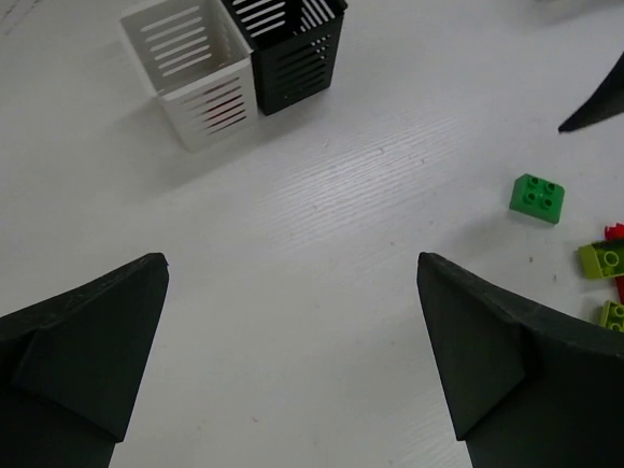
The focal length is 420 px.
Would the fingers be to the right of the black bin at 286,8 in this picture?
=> Yep.
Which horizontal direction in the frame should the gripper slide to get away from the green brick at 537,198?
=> left
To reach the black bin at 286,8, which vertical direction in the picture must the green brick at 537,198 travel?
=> up
